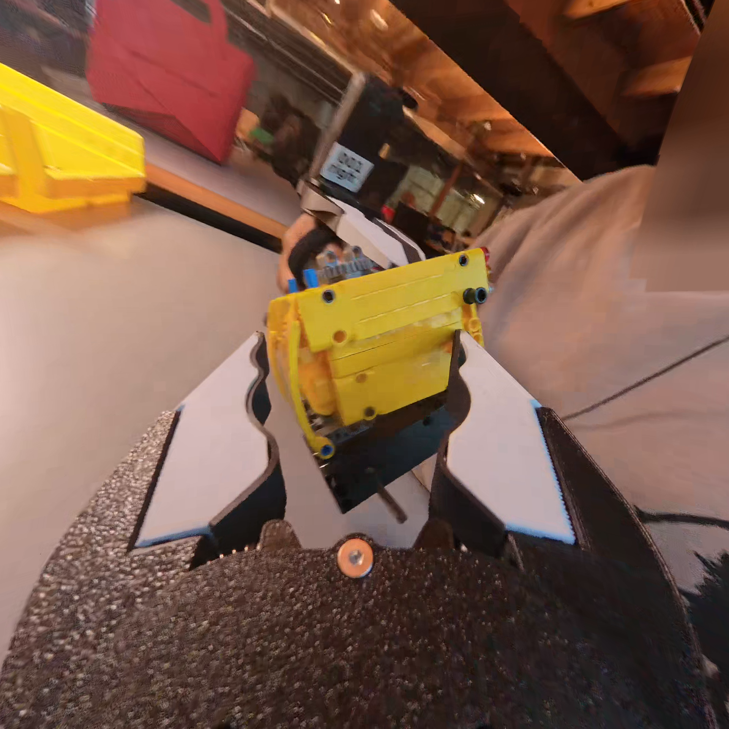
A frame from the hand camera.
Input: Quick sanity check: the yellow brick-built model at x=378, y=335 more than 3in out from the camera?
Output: Yes.
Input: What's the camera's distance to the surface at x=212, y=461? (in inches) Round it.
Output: Somewhere near 3in.
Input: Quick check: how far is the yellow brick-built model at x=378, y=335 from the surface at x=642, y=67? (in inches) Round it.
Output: Somewhere around 224in.
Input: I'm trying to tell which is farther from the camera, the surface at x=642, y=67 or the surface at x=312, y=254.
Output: Farther: the surface at x=642, y=67
